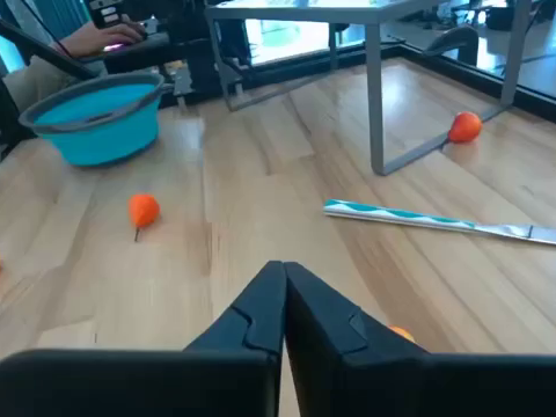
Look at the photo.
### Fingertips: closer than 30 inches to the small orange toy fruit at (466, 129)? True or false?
true

